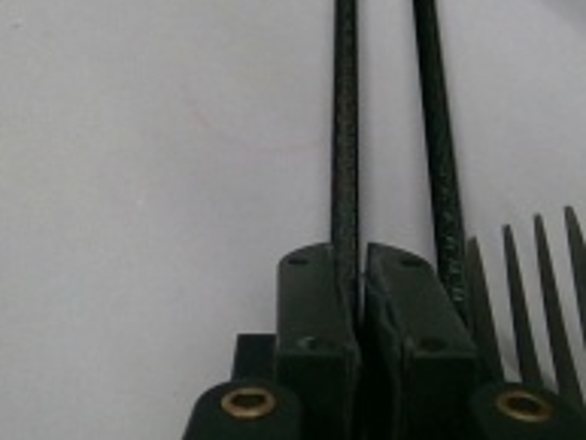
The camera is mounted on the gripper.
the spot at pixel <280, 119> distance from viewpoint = 0.132 metres
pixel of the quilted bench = Not found
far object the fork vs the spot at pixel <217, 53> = The spot at pixel <217, 53>
